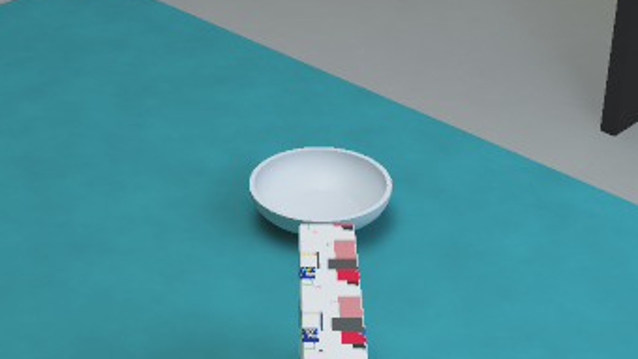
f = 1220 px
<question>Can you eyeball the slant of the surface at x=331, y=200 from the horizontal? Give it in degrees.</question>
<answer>1°</answer>
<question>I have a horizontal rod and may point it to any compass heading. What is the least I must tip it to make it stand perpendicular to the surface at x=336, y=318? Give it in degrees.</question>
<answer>90°</answer>
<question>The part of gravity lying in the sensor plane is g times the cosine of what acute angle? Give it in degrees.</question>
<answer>31°</answer>
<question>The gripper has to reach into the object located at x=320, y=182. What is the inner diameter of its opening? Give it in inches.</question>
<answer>4.8 inches</answer>
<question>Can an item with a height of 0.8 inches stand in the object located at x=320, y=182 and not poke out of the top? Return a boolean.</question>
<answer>True</answer>
